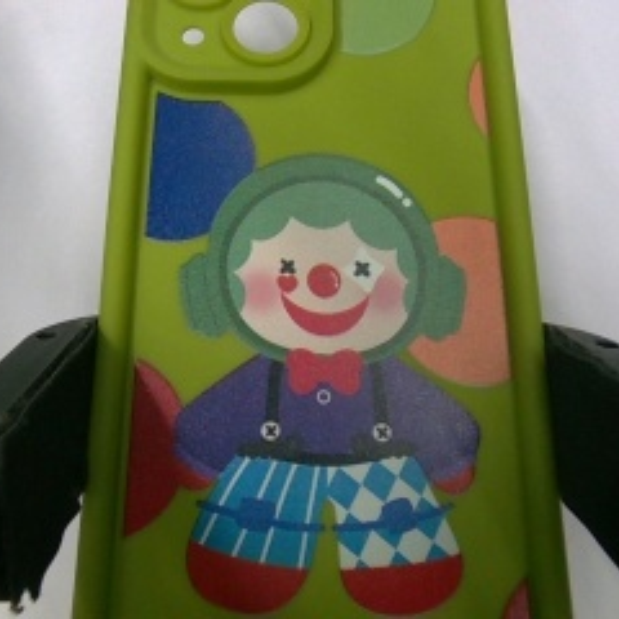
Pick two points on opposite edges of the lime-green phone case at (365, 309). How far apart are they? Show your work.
Physical span ≈ 6.4 cm
Edges: (101, 309), (537, 309)
Span in the image = 537 - 101 = 436 px
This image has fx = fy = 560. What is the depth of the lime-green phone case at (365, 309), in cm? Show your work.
Depth = focal length · physical span / span in the image = 560 · 6.4 / 436 = 8.2 cm
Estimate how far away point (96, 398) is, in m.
0.080
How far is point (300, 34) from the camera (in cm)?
9.4
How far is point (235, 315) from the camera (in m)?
0.083
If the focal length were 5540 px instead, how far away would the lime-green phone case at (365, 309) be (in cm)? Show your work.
Depth = focal length · physical span / span in the image = 5540 · 6.4 / 436 = 81.3 cm
